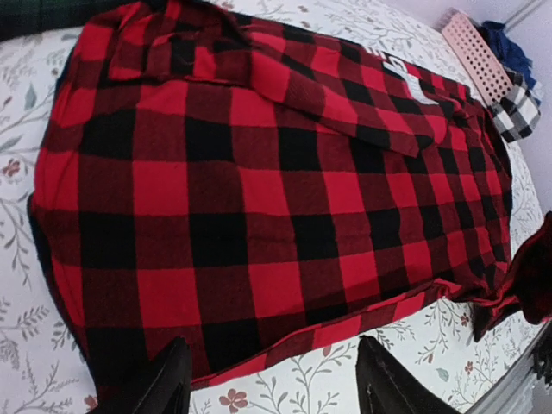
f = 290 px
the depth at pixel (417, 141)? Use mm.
279 mm
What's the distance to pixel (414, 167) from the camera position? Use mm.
317 mm
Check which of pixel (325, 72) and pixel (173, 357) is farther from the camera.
pixel (325, 72)
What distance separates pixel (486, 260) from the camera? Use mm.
324 mm
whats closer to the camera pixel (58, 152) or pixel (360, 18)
pixel (58, 152)
